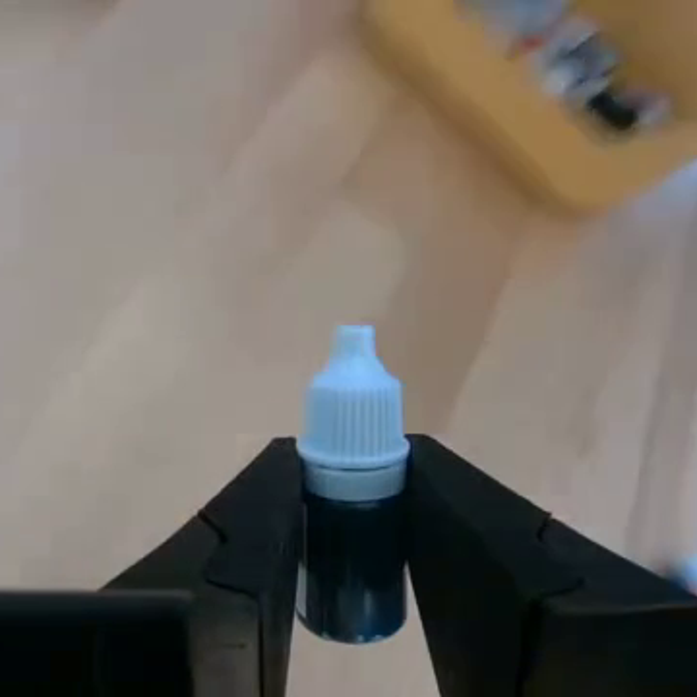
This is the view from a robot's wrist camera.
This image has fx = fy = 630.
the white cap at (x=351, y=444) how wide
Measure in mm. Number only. 14
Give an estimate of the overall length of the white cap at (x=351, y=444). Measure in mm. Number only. 28
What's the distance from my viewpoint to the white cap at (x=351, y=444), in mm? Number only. 92
